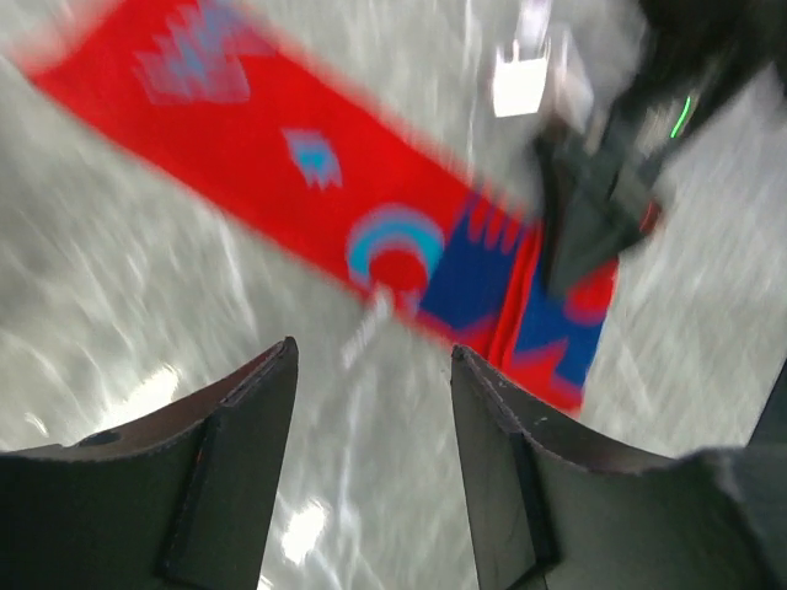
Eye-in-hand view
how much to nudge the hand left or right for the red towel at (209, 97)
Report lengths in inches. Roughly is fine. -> 5 inches left to line up with the red towel at (209, 97).
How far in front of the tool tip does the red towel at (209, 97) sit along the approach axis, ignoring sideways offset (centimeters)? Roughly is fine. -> Approximately 22 centimeters.
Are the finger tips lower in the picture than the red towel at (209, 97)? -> Yes.
